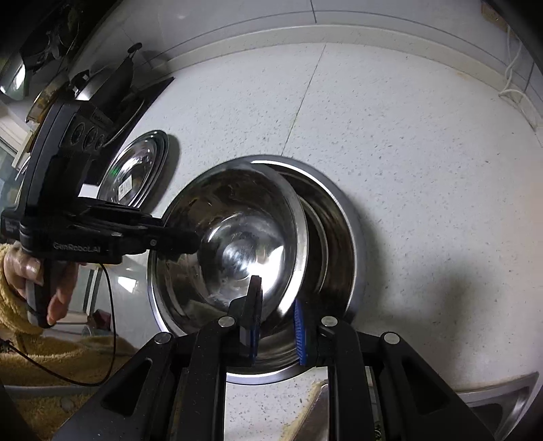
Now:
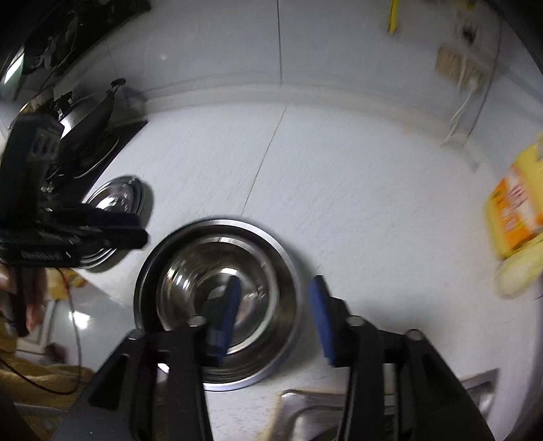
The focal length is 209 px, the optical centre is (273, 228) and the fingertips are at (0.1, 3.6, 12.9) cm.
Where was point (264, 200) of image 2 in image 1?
[307, 139]
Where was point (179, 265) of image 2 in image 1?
[205, 211]
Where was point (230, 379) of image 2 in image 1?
[262, 367]
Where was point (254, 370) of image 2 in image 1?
[290, 356]
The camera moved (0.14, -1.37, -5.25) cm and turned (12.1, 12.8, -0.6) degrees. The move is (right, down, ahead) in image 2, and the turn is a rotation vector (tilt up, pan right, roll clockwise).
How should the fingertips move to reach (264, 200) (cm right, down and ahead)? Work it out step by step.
Same point in image 1: (307, 139)
Lens distortion: too large to triangulate
Depth ~ 29.8 cm
Right of the camera = (x - centre x) * depth / focal length = (264 - 273) * 29.8 / 209 = -1.3 cm
Down from the camera = (y - centre y) * depth / focal length = (200 - 228) * 29.8 / 209 = -4.0 cm
Offset = (right, down, depth) - fingertips = (-1.3, -4.0, 29.8) - (0.1, 3.6, 12.9) = (-1.4, -7.6, 16.9) cm
Between the fingers? no
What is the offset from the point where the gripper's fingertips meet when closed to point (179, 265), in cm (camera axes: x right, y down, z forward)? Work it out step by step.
Same point in image 1: (205, 211)
Lens distortion: too large to triangulate
Depth ~ 20.9 cm
Right of the camera ~ -10.2 cm
Down from the camera ~ 4.0 cm
Offset = (right, down, depth) - fingertips = (-10.2, 4.0, 20.9) - (0.1, 3.6, 12.9) = (-10.3, 0.4, 8.0) cm
Between the fingers? no
